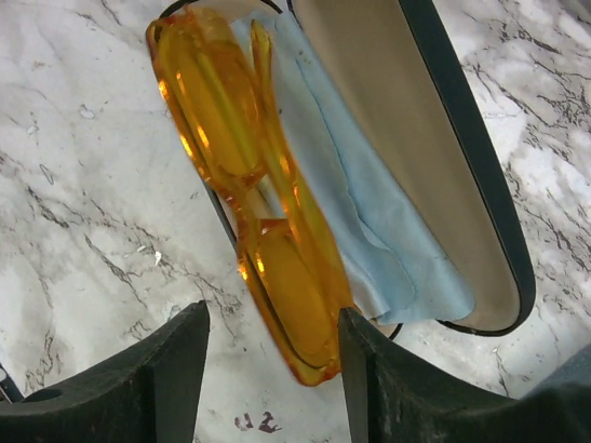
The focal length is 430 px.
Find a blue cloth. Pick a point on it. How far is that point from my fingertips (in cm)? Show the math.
Where the fingertips would meet: pixel (270, 318), depth ≈ 14.9 cm
Blue cloth: pixel (371, 228), depth ≈ 17.9 cm
Forward = object depth − fingertip depth = 17.9 − 14.9 = 3.0 cm
Right of the fingertips ≈ 4.1 cm
Down from the fingertips ≈ -3.4 cm
Distance = √(forward² + right² + down²) = √(3.0² + 4.1² + (-3.4)²) = 6.1 cm
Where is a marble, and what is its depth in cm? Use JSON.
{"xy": [57, 217], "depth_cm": 21.2}
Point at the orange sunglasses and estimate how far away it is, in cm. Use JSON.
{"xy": [252, 205], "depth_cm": 16.5}
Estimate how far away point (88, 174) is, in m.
0.211
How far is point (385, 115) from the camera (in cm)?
15.9
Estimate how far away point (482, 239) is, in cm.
13.7
